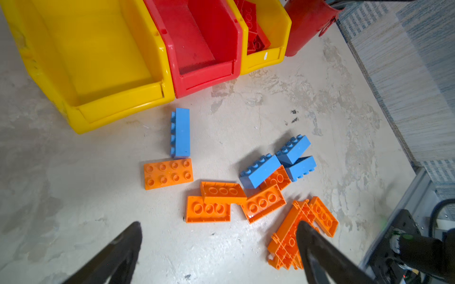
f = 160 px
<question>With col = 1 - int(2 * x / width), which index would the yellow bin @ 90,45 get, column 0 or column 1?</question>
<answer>column 1</answer>
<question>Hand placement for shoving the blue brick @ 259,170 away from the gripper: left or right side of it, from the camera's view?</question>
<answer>left</answer>
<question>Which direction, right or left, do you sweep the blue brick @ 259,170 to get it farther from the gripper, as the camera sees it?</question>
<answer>right</answer>
